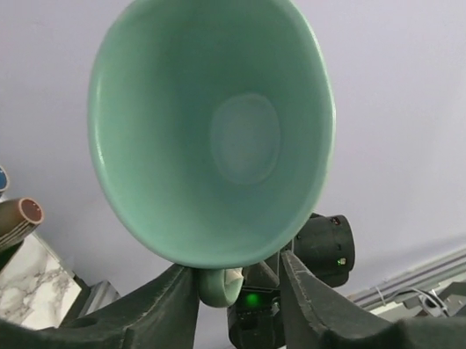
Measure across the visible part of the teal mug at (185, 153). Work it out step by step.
Real size: about 7.9 cm
Endpoints: (91, 153), (331, 153)
Size in the image = 331 - 91 = 240 px
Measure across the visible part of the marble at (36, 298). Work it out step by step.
Real size: about 12.3 cm
Endpoints: (1, 271), (62, 318)
Size in the image = sqrt((62 - 1)^2 + (318 - 271)^2) = 77 px
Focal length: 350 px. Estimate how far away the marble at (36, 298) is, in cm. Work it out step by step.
Distance = focal length * real size / size in the image = 350 * 12.3 / 77 = 55.9 cm
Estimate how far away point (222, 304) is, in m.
0.14
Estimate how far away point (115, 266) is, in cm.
70.0
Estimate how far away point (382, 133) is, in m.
0.61
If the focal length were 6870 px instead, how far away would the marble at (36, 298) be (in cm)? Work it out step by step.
Distance = focal length * real size / size in the image = 6870 * 12.3 / 77 = 1097.4 cm
